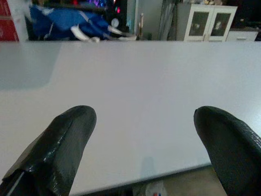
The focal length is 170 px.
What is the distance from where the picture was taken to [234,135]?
69 mm

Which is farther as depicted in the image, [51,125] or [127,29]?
[127,29]

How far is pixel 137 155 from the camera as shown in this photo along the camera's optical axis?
0.204 metres

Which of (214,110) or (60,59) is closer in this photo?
(214,110)

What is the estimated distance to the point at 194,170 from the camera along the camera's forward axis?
19.3cm

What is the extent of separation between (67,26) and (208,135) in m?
0.804

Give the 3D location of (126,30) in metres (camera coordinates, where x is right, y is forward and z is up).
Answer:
(-0.030, 1.006, 0.410)

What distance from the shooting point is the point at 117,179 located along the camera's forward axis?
17.8 cm

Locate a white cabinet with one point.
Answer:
[206, 24]

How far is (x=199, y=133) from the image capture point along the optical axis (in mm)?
100

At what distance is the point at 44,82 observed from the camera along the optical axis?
0.354 metres

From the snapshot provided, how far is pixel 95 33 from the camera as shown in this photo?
2.687 feet

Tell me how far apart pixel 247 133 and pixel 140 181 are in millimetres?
141

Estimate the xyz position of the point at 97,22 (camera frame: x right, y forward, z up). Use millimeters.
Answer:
(-172, 830, 376)

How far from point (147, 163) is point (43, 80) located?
11.55 inches

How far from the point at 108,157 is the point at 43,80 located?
0.259 m

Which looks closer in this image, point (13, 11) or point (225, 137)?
point (225, 137)

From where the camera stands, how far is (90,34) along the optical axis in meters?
0.811
